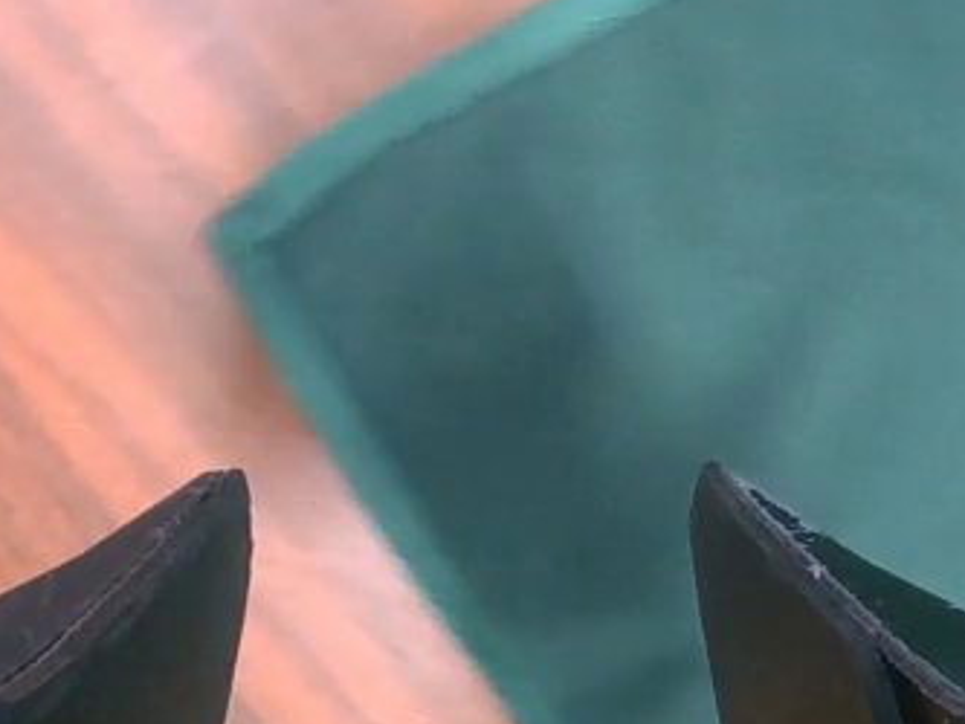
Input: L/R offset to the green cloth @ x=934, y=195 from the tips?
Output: Probably 7.2 cm to the right.
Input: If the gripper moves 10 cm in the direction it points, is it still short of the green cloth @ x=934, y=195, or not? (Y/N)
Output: N
